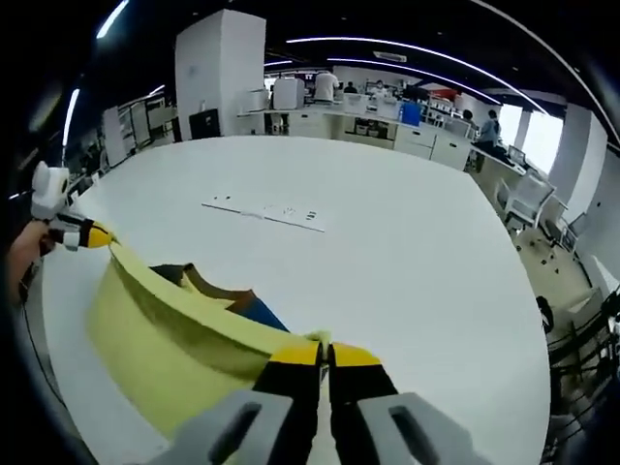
- 3D dist the point at [183, 121] to the garment at [165, 339]: 3238 millimeters
- direct distance the point at [234, 276]–the pale flat template strip at [263, 211]: 157 millimeters
- the pale flat template strip at [263, 211] depth: 371 millimeters
- the point at [348, 160] depth from viewpoint: 599 millimeters
- farther from lens, the point at [183, 121] or the garment at [165, 339]: the point at [183, 121]
- front-most of the point at [399, 370], the point at [461, 262]: the point at [399, 370]
- the point at [234, 276] camera range: 257 millimeters
- more distant of the point at [170, 208] / the point at [418, 94]: the point at [418, 94]
